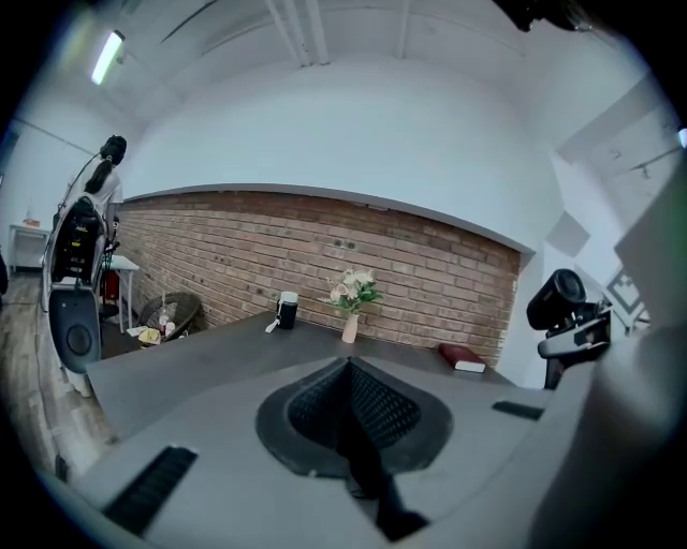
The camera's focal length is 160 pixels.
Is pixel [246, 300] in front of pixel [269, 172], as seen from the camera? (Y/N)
N
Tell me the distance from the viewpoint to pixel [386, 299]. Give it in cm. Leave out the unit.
80.2
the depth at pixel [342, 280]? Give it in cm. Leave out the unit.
61.8
